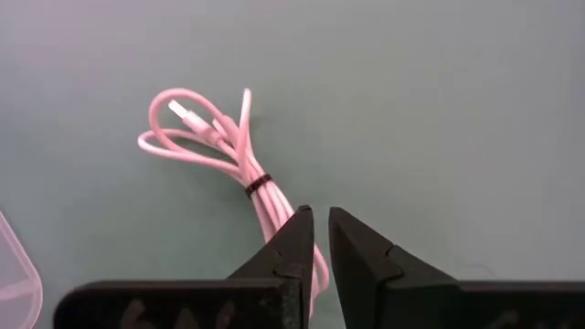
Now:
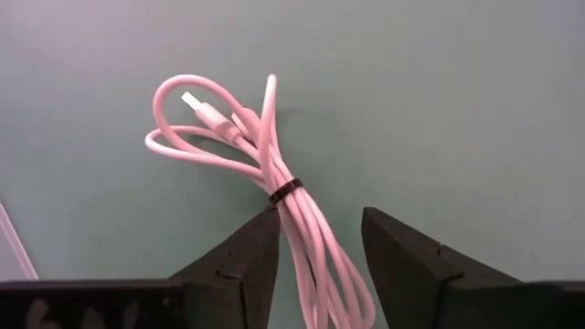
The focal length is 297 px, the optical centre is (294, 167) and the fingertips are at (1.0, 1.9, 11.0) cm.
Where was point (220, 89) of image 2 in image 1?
[204, 100]
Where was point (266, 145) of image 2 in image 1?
[243, 147]
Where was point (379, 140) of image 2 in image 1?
[334, 142]
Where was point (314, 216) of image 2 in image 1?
[282, 204]
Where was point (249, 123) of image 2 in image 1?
[228, 129]
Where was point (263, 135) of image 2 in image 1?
[241, 139]
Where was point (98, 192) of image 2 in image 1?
[92, 188]
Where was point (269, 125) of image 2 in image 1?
[245, 131]
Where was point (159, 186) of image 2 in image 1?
[148, 183]
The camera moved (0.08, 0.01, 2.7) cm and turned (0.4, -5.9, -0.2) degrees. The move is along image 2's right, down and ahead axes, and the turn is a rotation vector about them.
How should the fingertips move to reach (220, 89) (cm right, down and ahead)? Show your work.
Match in image 1: (204, 100)
Lens distortion: small
With the camera's turn undone = (204, 100) rotated by (-0.4, 5.9, 0.2) degrees = (237, 104)
Disparity in x = 237 - 220 = 17 px
Pixels from centre = 237 - 294 = -57 px
Depth = (focal length * move right - pixels from centre * move ahead) / disparity = (297 * 0.08 - (-57) * 2.7) / 17 = (23.76 - (-153.9)) / 17 = 177.66 / 17 = 10.5 cm
Right of the camera = (x - centre x) * depth / focal length = (220 - 294) * 10.5 / 297 = -2.6 cm
Down from the camera = (y - centre y) * depth / focal length = (89 - 167) * 10.5 / 297 = -2.8 cm
Offset = (right, down, depth) - fingertips = (-2.6, -2.8, 10.5) - (1.0, 1.9, 11.0) = (-3.6, -4.7, -0.5) cm
Between the fingers? no
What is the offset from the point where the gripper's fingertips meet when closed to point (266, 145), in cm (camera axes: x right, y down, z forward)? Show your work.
Match in image 1: (243, 147)
Lens distortion: small
With the camera's turn undone = (243, 147) rotated by (-0.4, 5.9, 0.2) degrees = (274, 149)
Disparity in x = 274 - 266 = 8 px, too small to triangulate
Estimated depth ≈ 10.5 cm
Right of the camera = (x - centre x) * depth / focal length = (266 - 294) * 10.5 / 297 = -1.0 cm
Down from the camera = (y - centre y) * depth / focal length = (145 - 167) * 10.5 / 297 = -0.8 cm
Offset = (right, down, depth) - fingertips = (-1.0, -0.8, 10.5) - (1.0, 1.9, 11.0) = (-2.0, -2.7, -0.5) cm
Between the fingers? no
